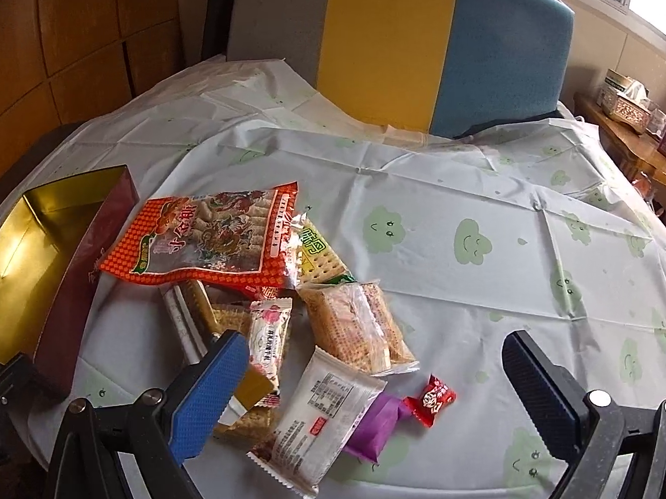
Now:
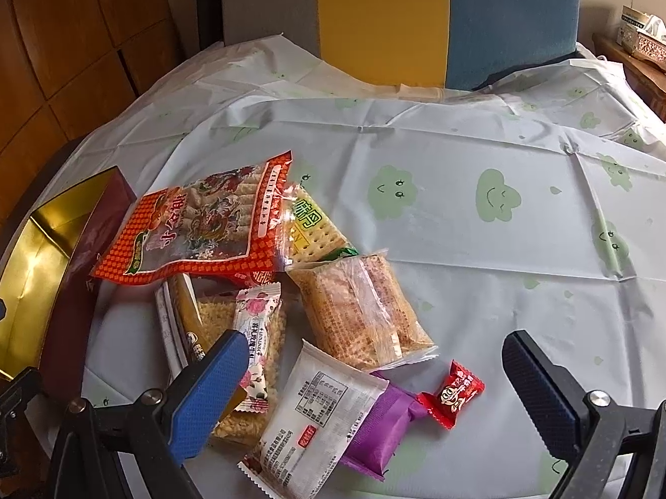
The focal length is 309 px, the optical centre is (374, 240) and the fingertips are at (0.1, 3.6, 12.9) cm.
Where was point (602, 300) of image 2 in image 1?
[556, 334]
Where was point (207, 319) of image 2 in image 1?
[220, 324]
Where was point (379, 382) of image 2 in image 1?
[379, 383]
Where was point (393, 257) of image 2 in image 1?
[384, 286]
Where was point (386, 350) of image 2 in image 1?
[379, 361]
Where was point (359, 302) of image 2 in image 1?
[358, 320]
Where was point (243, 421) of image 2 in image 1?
[254, 414]
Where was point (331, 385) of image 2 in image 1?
[340, 384]
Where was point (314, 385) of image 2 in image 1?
[325, 384]
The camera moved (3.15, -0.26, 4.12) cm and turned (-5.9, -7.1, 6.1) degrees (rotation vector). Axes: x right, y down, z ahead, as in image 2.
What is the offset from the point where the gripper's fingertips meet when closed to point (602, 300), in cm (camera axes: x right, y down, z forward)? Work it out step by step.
Match in image 1: (556, 334)
Lens distortion: too large to triangulate
Estimated depth ≈ 20.0 cm
Right of the camera ≈ 18.7 cm
Down from the camera ≈ 4.9 cm
From the fingertips = (right, down, depth) − fingertips = (18.7, 4.9, 20.0) − (0.1, 3.6, 12.9) = (18.6, 1.3, 7.1) cm
Is that point where the fingertips would close? no
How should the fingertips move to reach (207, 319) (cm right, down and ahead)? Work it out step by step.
Match in image 1: (220, 324)
Lens distortion: too large to triangulate
Estimated depth ≈ 18.7 cm
Right of the camera ≈ -11.6 cm
Down from the camera ≈ 5.5 cm
From the fingertips = (right, down, depth) − fingertips = (-11.6, 5.5, 18.7) − (0.1, 3.6, 12.9) = (-11.7, 1.9, 5.8) cm
Is that point where the fingertips would close? no
